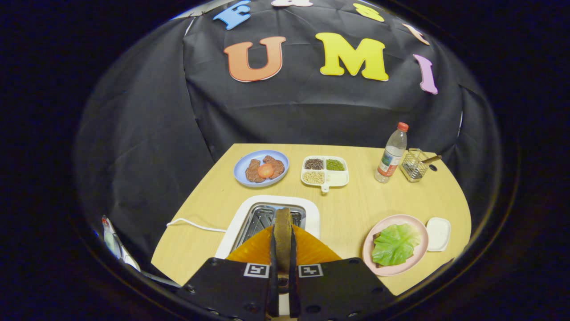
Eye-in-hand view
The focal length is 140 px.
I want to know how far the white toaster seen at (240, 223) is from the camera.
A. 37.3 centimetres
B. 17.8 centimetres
B
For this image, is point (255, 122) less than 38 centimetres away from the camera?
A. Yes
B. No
B
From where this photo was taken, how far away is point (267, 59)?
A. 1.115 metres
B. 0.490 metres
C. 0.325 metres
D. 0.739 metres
B
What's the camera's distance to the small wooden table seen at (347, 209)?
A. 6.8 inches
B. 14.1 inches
B
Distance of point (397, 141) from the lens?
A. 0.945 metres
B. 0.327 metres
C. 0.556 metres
B
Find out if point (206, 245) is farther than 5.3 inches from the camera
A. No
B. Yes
B
